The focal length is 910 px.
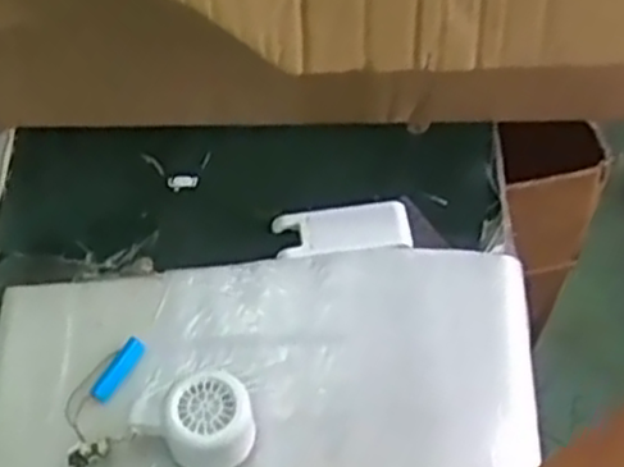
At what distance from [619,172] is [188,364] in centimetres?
104.5

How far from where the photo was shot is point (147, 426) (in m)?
0.587

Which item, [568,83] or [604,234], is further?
[604,234]

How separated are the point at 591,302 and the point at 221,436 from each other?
3.526ft

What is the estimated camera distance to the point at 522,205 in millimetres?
1001

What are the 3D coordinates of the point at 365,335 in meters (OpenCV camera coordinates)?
(0.039, 0.075, 0.667)

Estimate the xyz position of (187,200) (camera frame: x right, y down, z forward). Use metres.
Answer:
(-0.099, -0.027, 0.720)

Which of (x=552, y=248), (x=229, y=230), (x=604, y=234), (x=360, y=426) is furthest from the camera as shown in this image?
(x=604, y=234)

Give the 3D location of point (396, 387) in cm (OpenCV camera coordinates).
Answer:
(6.0, 10.9, 65.0)

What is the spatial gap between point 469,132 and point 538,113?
0.056 m

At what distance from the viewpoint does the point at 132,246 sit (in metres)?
0.702

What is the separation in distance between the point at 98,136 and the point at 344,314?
254 millimetres

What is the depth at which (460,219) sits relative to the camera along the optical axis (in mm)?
702

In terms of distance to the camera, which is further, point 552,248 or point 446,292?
point 552,248

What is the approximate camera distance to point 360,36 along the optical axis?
1.833 feet

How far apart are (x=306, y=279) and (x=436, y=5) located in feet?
0.768

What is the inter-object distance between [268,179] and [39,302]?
0.199 metres

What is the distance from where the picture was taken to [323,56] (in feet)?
1.881

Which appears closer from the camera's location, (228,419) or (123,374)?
(228,419)

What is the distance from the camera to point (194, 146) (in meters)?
0.729

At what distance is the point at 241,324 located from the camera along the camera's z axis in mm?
661

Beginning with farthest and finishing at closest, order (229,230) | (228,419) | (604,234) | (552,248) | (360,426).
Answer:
(604,234), (552,248), (229,230), (360,426), (228,419)

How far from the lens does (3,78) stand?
2.280 feet
